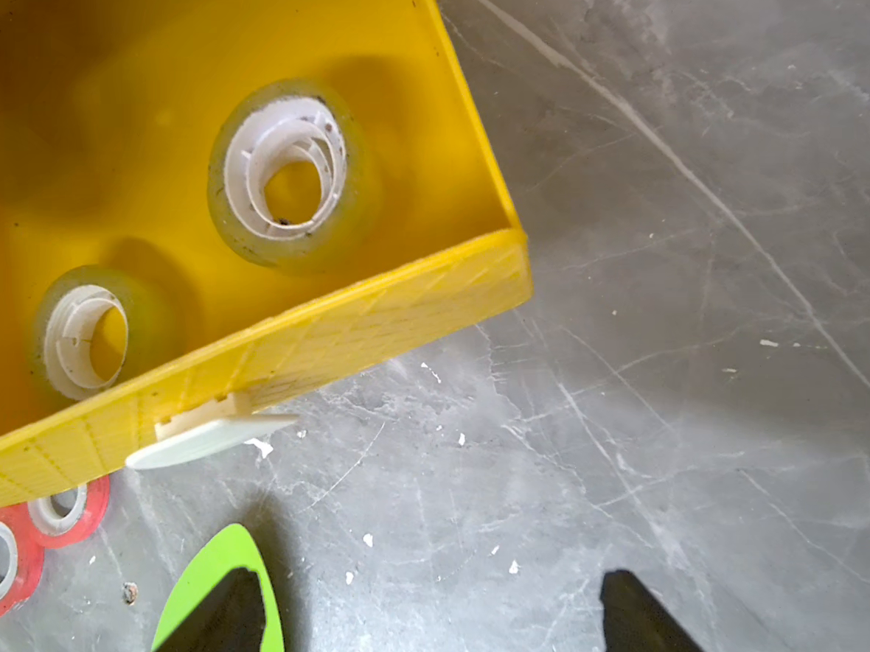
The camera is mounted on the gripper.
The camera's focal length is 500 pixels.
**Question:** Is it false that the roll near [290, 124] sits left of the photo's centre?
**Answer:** No

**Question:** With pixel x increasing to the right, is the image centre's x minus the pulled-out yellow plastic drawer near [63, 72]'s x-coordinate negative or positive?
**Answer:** Positive

